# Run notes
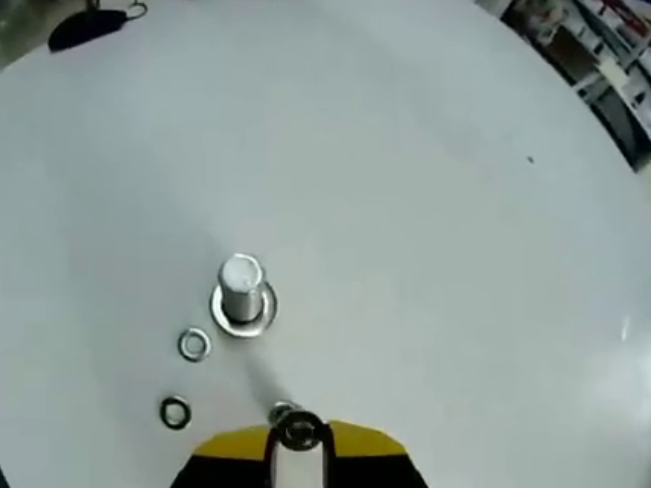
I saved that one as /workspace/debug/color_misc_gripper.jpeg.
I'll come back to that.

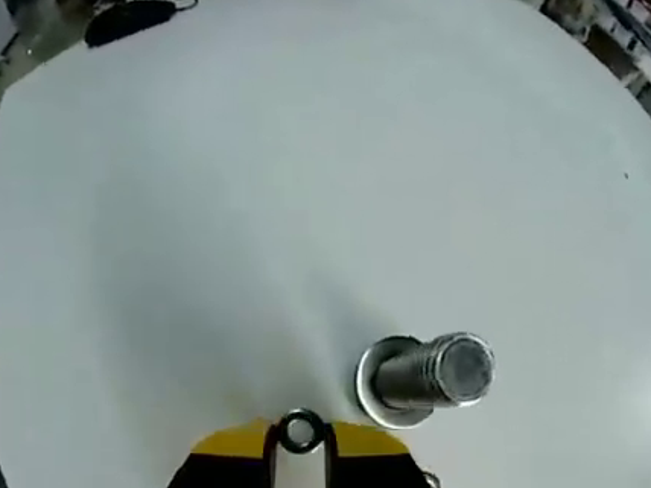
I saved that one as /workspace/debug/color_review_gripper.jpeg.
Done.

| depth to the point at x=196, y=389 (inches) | 4.6 |
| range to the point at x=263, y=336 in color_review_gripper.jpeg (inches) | 5.2 |
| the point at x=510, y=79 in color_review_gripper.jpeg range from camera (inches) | 10.9 |
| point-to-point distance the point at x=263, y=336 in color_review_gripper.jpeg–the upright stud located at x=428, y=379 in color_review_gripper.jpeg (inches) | 3.1 |
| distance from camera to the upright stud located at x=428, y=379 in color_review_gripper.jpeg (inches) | 2.9 |
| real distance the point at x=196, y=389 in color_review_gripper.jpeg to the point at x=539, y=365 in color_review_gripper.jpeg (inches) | 6.9 |
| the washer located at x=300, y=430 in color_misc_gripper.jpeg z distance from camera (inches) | 4.3 |
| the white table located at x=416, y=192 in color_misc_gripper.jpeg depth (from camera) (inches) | 9.9 |
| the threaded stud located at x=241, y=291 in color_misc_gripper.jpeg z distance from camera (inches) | 4.7 |
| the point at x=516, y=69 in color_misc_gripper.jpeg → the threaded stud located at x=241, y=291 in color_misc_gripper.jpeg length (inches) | 26.3 |
